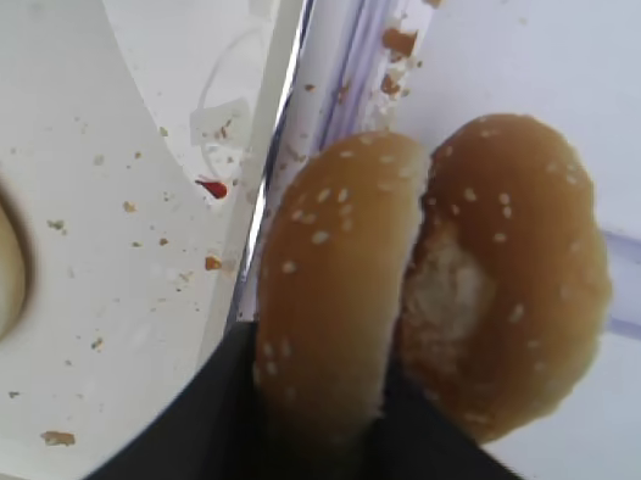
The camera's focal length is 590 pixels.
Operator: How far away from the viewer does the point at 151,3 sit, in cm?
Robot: It's about 17.7 cm away.
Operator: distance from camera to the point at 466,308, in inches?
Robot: Looks like 5.2 in.
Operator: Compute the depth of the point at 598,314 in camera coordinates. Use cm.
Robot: Roughly 12.3 cm from the viewpoint.
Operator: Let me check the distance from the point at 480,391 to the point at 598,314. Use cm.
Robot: Roughly 2.9 cm.
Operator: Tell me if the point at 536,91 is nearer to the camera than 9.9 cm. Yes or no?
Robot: No.
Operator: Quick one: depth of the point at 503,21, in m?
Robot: About 0.179 m.
